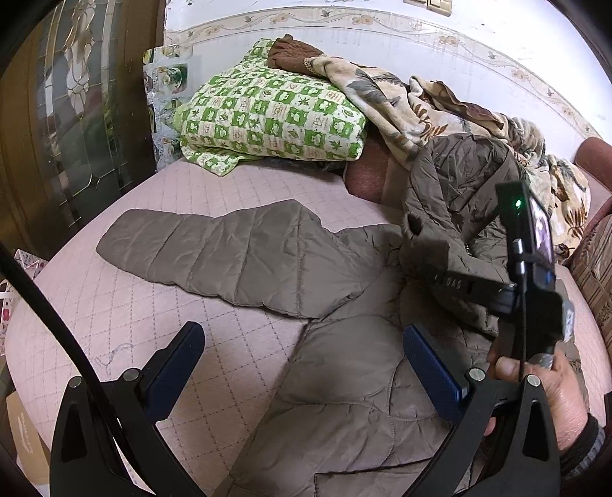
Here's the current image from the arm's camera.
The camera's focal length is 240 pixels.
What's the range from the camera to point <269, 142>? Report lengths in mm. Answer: Roughly 486 mm
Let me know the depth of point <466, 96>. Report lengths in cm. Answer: Roughly 52.4 cm
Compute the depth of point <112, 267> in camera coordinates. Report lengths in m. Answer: Roughly 0.290 m
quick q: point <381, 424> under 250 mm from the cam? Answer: Yes
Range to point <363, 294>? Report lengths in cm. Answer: Roughly 26.2 cm
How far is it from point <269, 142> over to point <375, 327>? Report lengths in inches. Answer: Roughly 17.5 in
